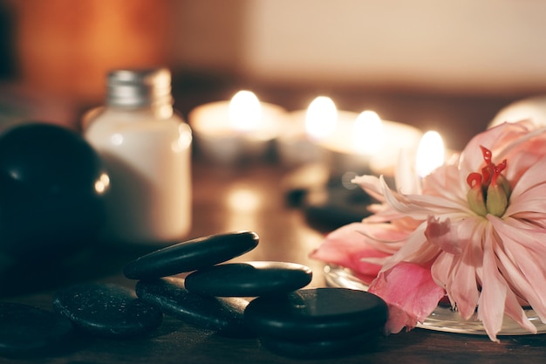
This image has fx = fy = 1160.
Operator: What's the real length of the blurred candle light @ (235, 127), longest dimension?
Robot: It comes to about 4.3 centimeters.
Operator: Need the lit candle @ (368, 143)'s length.
Robot: Estimated 4.2 centimeters.
Operator: What would a ruler say the silver lid @ (139, 87) is, lengthwise?
Robot: I'd say 2.1 centimeters.
Operator: Compare the depth of the silver lid @ (139, 87) and the lit candle @ (368, 143). Which is farther?
Robot: The lit candle is deeper.
Operator: So how far is the blurred candle light @ (235, 127) from the silver lid @ (139, 87)?
Robot: Just about 16.3 centimeters.
